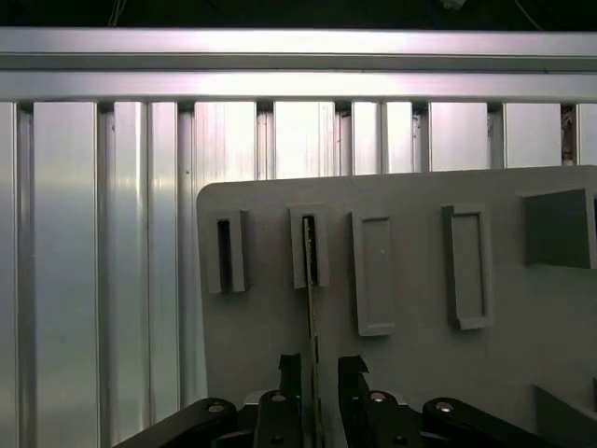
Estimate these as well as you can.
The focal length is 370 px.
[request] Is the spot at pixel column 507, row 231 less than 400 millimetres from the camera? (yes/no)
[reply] Yes
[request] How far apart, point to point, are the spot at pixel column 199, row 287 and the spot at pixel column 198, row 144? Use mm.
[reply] 73 millimetres
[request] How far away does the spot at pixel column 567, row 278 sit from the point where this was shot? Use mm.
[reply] 184 millimetres
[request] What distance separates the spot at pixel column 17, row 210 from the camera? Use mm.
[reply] 184 millimetres
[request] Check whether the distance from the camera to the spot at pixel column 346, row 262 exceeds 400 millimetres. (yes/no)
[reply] No
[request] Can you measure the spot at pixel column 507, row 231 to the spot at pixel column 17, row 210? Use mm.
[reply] 246 millimetres
